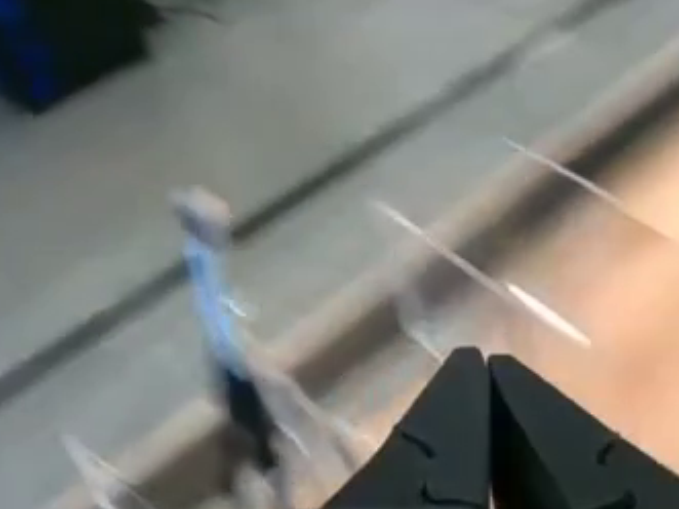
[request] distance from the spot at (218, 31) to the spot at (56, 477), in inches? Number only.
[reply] 66.4
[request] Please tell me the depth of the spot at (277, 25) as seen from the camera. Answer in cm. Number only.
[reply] 241.8
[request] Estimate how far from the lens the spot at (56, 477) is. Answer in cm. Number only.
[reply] 131.5
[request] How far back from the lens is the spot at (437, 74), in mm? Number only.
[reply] 1993
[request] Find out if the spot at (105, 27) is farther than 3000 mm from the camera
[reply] no
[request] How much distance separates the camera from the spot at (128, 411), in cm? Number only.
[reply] 138.3
